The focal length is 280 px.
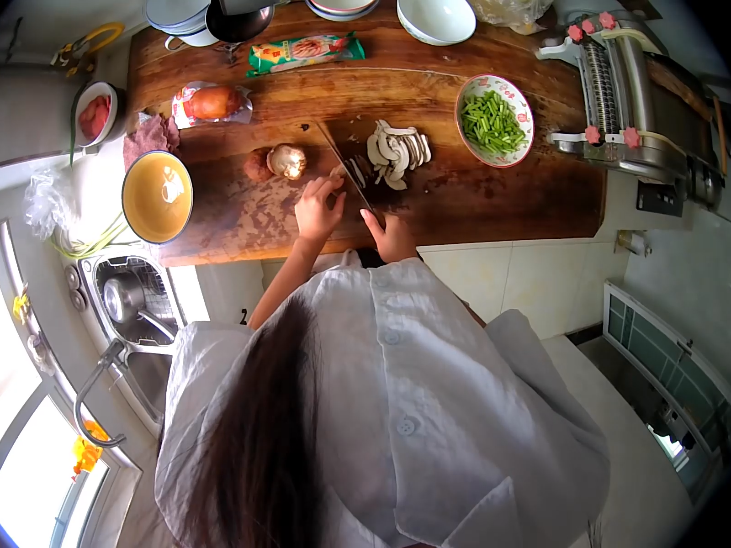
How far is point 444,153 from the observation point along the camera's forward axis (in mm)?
486

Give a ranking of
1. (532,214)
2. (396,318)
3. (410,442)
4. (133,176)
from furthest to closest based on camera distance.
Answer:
(532,214)
(133,176)
(396,318)
(410,442)

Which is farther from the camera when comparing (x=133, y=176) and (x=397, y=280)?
(x=133, y=176)

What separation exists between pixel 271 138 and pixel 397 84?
0.252 metres

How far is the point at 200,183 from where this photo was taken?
1.500 ft

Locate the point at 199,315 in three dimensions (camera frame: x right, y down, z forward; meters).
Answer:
(-0.420, 0.107, 0.620)

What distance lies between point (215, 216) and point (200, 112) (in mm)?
207

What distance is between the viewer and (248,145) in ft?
1.445

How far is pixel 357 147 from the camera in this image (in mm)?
471

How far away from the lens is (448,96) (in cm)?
44.8

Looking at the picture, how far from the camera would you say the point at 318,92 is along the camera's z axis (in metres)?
0.421

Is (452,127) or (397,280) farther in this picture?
(452,127)

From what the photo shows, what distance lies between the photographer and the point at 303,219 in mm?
453

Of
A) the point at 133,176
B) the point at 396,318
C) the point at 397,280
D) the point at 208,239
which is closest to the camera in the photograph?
the point at 396,318

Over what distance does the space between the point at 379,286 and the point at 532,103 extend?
0.554 m

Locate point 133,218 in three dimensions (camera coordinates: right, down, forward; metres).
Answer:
(-0.445, -0.105, 0.396)

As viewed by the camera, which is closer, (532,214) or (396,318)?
(396,318)

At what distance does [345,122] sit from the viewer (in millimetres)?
450

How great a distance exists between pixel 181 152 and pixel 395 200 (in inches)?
17.16

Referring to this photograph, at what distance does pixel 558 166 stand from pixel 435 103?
34.0 centimetres

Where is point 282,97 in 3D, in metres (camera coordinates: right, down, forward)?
(-0.144, -0.319, 0.416)

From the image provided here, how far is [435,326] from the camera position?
0.221m

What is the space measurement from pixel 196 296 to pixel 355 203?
1.471ft
